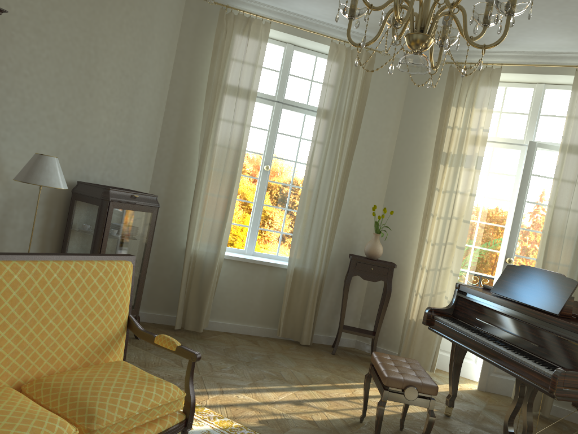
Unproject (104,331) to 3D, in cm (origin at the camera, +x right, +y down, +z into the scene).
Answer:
(-96, 60, 262)

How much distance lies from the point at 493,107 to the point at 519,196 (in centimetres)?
98

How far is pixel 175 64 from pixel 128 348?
291 cm

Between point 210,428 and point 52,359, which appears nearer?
point 52,359

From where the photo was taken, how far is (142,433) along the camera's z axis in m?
2.25

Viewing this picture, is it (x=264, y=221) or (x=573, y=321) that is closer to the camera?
(x=573, y=321)

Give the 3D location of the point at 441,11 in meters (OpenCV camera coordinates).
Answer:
(0.57, -0.77, 1.89)

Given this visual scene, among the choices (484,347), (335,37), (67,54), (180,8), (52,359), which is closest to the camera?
(52,359)

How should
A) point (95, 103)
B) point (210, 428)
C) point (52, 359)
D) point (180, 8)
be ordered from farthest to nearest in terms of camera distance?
1. point (180, 8)
2. point (95, 103)
3. point (210, 428)
4. point (52, 359)

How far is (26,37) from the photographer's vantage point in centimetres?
393

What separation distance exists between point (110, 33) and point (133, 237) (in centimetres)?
187

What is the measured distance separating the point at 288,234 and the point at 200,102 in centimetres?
186

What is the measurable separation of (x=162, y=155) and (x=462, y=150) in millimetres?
3228

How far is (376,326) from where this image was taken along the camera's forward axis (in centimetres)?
577

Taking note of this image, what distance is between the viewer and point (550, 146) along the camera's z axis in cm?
525

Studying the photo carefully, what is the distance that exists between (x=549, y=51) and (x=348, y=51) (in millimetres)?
2064

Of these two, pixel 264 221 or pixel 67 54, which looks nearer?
pixel 67 54

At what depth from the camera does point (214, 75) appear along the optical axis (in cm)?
522

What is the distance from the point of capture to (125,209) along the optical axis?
4373 millimetres

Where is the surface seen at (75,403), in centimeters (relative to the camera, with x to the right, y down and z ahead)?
(-89, 78, 209)

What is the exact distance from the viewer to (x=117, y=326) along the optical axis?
270cm

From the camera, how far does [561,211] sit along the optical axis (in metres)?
4.90

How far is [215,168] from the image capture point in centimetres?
533
